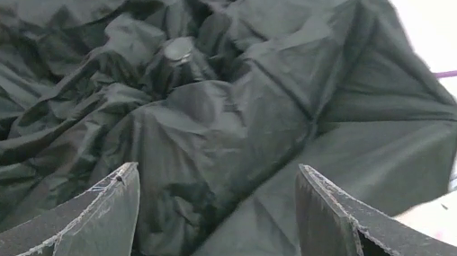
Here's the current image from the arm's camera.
Q: how far is the canopy @ <192, 94> in front of gripper along the direction its pointing
Measure in centimetres. Answer in a sentence.
A: Along the tool axis, the canopy @ <192, 94> sits beyond the tool tip by 10.1 centimetres.
Q: Left/right offset of the canopy @ <192, 94> with respect to the end effector, in centimetres? Answer in a sentence.
A: The sideways correction needed to align the end effector with the canopy @ <192, 94> is 1.8 centimetres to the left.
